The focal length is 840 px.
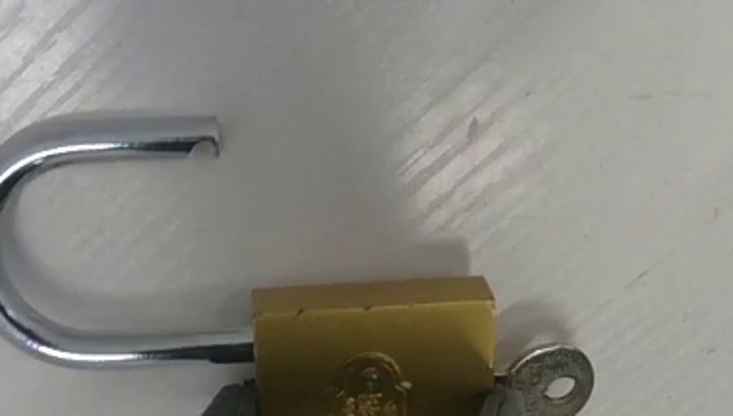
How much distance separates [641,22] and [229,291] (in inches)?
3.13

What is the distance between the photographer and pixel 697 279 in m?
0.154

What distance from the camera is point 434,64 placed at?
0.436 feet

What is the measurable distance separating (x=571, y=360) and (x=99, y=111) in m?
0.089

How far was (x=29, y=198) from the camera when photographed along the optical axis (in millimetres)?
132

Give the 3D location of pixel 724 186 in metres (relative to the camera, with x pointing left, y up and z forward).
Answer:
(-0.064, 0.004, 0.147)

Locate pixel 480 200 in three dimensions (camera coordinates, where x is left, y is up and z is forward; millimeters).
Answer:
(-19, 1, 142)

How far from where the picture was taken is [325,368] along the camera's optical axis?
0.432ft

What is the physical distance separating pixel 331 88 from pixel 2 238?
0.185ft

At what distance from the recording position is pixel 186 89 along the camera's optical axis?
129 mm

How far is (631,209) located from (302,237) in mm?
58

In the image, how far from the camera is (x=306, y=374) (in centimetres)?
13.1

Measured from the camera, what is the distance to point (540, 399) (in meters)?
0.153

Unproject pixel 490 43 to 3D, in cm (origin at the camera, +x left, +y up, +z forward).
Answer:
(-1.9, 2.5, 13.2)

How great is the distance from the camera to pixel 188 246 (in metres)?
0.138

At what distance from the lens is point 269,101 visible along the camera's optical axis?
0.431 ft

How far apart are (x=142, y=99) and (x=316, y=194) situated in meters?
0.030
